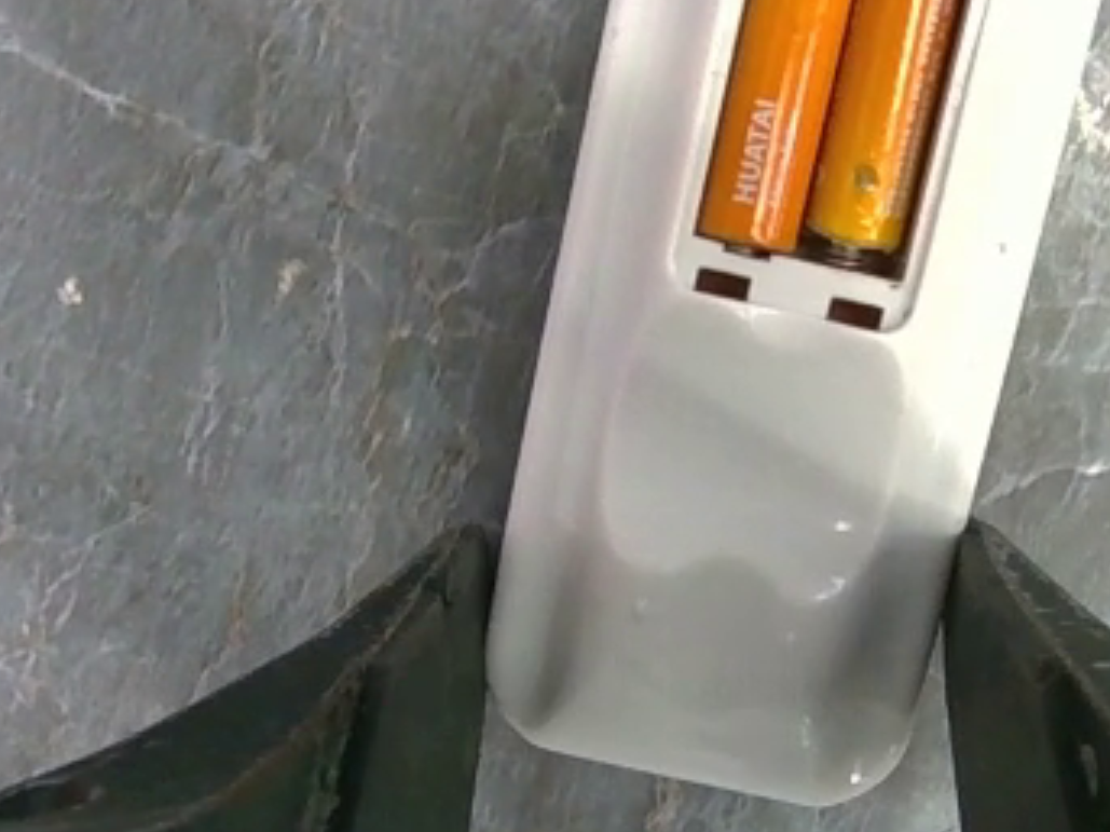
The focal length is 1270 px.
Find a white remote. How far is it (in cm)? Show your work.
Pixel: (752, 558)
Opposite edges: (586, 128), (1039, 222)
Span in pixels = sqrt((1039 - 586)^2 + (222 - 128)^2) = 463 px
Physical span: about 4.6 cm
Distance = focal length * physical span / span in pixels = 1270 * 4.6 / 463 = 12.6 cm
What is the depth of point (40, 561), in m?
0.15
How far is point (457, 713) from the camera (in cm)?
12.6
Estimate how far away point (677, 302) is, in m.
0.13
